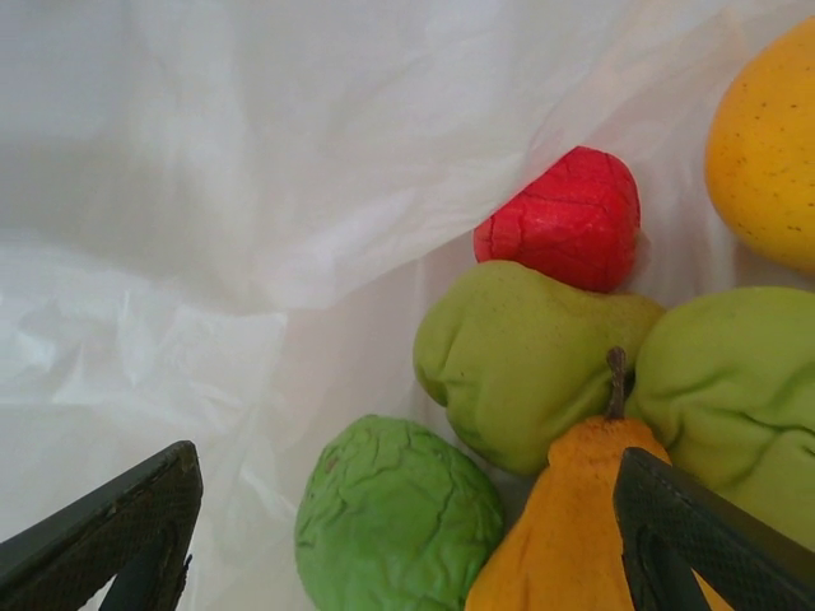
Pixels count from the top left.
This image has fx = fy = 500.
Q: To stack the green pear-shaped fruit seen at (722, 393) on top of the wrinkled green fruit seen at (511, 349), which way across the picture must the green pear-shaped fruit seen at (722, 393) be moved, right or left?
A: Left.
Q: If you nudge a selection box from the wrinkled green fruit seen at (511, 349) to the green pear-shaped fruit seen at (722, 393) on this image using arrow keys, do you press right or left?
A: Right.
Q: If a marble started at the red fruit seen at (569, 228) and rolled straight toward the right edge of the photo, would it cross the photo's centre line?
A: No.
